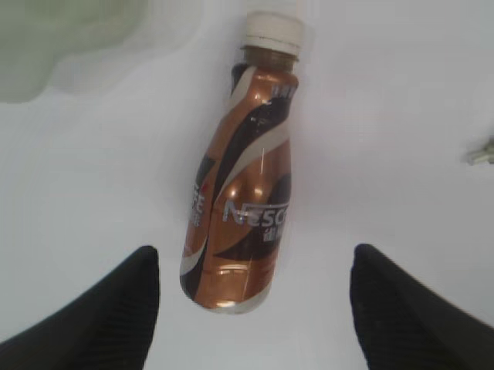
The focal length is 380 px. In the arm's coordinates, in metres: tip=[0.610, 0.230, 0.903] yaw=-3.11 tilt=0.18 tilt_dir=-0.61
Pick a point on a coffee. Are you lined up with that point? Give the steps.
Coffee: at (241, 165)
Where the gripper would land: (276, 190)
Offset right in the image ≈ -0.019 m
Offset up in the image ≈ 0.014 m
Image right, in the arm's axes = (cos(yaw), sin(yaw)) = (cos(-3.11), sin(-3.11)) = (-1.000, -0.032)
Image up, in the arm's axes = (-sin(yaw), cos(yaw)) = (0.032, -1.000)
Move = offset right × image right + offset up × image up = -0.019 × (-1.000, -0.032) + 0.014 × (0.032, -1.000) = (0.019, -0.013) m
Goal = tip + move = (0.610, 0.230) + (0.019, -0.013) = (0.629, 0.217) m
Distance to move = √(0.019² + (-0.013)²) = 0.023 m
Lined up (within 0.02 m)? 0.023 ≥ 0.02, so no
